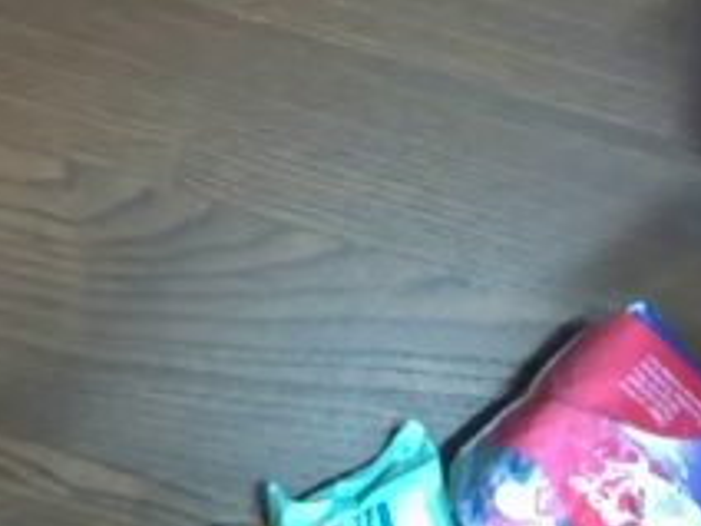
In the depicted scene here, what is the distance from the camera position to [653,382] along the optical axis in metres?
0.441

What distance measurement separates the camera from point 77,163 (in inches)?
18.61

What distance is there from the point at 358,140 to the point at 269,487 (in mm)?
162

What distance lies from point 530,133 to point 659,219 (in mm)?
72

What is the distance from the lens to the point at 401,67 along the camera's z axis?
508 mm

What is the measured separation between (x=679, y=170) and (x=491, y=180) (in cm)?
9.1

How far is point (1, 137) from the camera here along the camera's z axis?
0.469 m

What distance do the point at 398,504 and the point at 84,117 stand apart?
219 millimetres

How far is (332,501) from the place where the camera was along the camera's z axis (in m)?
0.442

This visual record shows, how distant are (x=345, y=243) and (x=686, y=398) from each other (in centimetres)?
15.7

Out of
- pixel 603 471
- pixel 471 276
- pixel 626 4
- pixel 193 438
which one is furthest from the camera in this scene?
pixel 626 4

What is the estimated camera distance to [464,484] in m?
0.438

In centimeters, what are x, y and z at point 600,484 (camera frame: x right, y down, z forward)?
(9.6, 8.6, 42.5)

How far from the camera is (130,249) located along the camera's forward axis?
1.541 feet

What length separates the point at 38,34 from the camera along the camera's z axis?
1.578ft

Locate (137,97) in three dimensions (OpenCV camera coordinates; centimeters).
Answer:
(-9.7, -7.5, 48.4)

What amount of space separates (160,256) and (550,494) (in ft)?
0.631

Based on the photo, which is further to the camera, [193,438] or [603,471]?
[193,438]

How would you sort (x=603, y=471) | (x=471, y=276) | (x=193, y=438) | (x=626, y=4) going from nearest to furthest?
(x=603, y=471) < (x=193, y=438) < (x=471, y=276) < (x=626, y=4)

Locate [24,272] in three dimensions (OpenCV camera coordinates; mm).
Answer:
(-143, 4, 459)

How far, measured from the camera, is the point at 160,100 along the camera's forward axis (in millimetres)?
485

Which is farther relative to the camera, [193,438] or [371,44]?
[371,44]

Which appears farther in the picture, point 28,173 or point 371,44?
point 371,44
